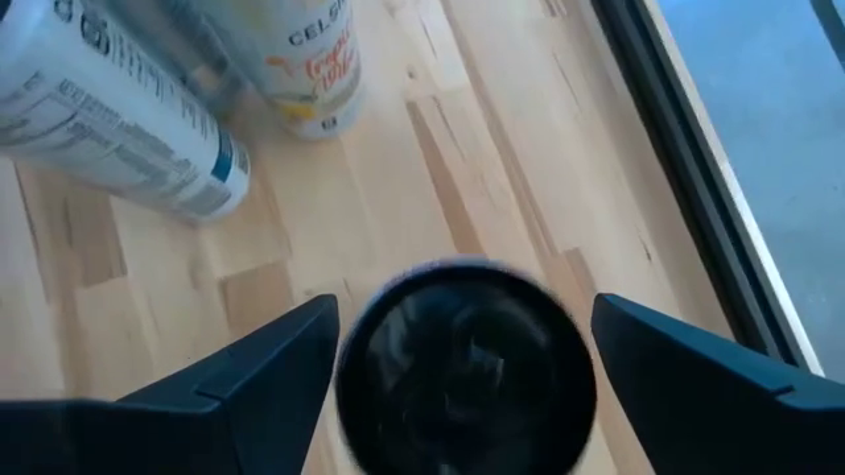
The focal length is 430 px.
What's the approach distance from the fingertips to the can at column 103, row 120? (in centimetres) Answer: 3.8 cm
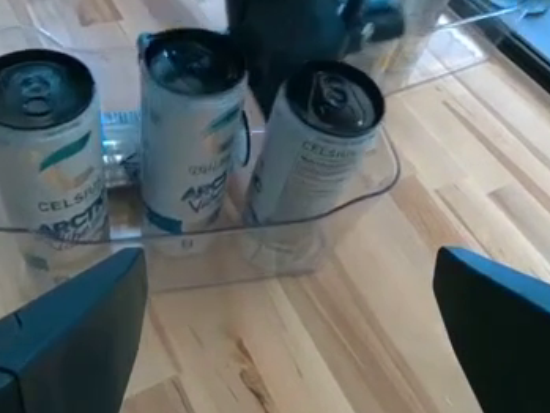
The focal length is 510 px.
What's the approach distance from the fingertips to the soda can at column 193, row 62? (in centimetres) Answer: 17.0 cm
